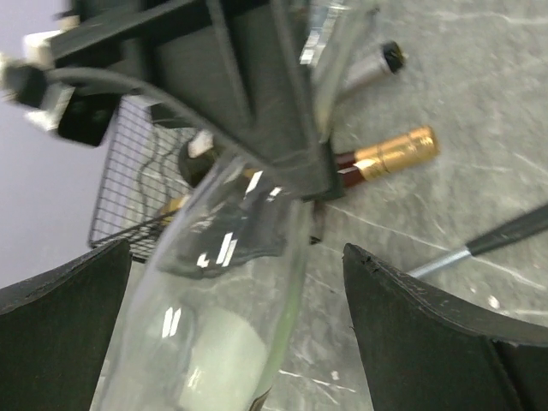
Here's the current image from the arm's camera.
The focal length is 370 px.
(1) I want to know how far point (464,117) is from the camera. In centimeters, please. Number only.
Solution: 34.4
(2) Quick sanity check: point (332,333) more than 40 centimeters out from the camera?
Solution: No.
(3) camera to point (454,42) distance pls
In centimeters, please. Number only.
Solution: 37.8
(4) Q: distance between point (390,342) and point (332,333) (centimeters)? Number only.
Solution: 25.8
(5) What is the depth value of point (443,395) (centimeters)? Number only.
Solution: 7.6
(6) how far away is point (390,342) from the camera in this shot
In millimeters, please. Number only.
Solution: 102
